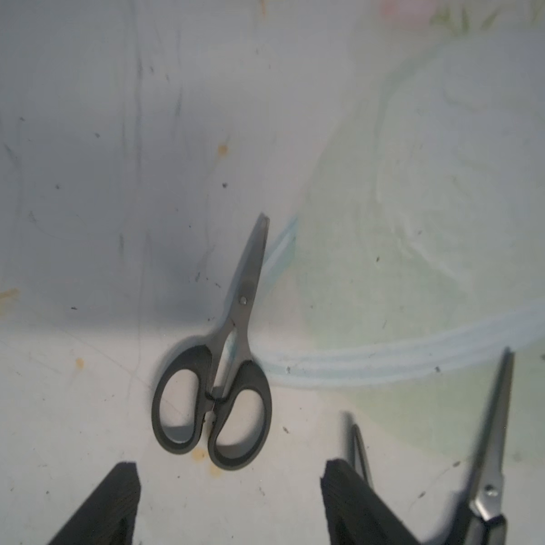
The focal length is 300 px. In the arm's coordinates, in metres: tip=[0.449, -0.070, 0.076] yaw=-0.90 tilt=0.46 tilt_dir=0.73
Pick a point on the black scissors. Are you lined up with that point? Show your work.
Black scissors: pixel (201, 358)
Spot straight below the gripper: (234, 394)
Gap right in the picture ≈ -0.016 m
Gap up in the picture ≈ 0.017 m
Picture right, in the arm's axes = (cos(yaw), sin(yaw)) = (cos(-0.90), sin(-0.90)) = (0.622, -0.783)
Picture up, in the arm's axes = (-sin(yaw), cos(yaw)) = (0.783, 0.622)
Move = gap right × picture right + gap up × picture up = -0.016 × (0.622, -0.783) + 0.017 × (0.783, 0.622) = (0.003, 0.023) m
New position = tip + move = (0.449, -0.070) + (0.003, 0.023) = (0.452, -0.047) m
Length of the move = √(0.003² + 0.023²) = 0.023 m
Lined up (within 0.02 m)? 0.023 ≥ 0.02, so no
